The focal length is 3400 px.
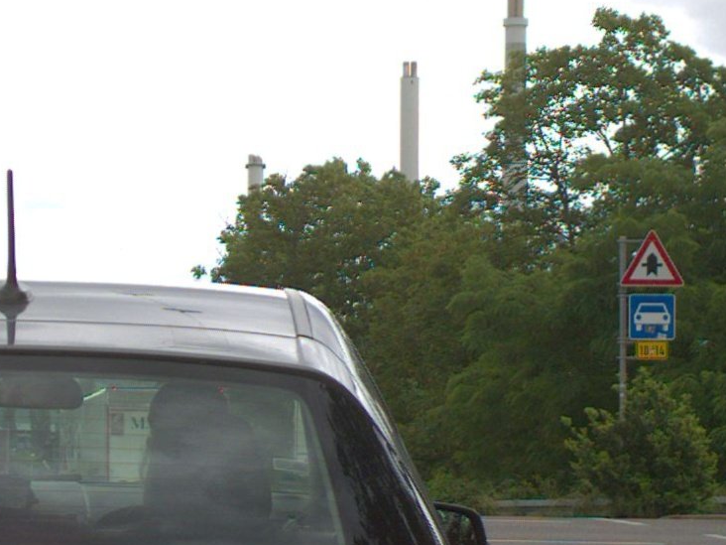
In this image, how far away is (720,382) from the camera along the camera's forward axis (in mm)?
55653

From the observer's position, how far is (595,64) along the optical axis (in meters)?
75.0

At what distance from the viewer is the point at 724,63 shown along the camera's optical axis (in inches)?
2933

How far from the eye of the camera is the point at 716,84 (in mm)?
74714

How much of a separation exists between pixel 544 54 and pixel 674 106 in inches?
214

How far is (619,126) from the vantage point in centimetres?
7292

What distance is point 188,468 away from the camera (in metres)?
5.90

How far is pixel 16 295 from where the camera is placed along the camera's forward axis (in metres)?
5.95

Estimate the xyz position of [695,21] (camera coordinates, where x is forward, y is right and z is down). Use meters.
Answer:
(76.12, 7.39, -5.52)

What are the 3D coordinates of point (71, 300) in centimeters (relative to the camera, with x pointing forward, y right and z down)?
(547, -47, 4)

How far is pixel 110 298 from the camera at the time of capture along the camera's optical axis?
6.20 m

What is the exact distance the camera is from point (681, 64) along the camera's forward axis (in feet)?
246

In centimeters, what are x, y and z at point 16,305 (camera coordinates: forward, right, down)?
(581, -59, 6)

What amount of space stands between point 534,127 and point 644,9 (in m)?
4.37
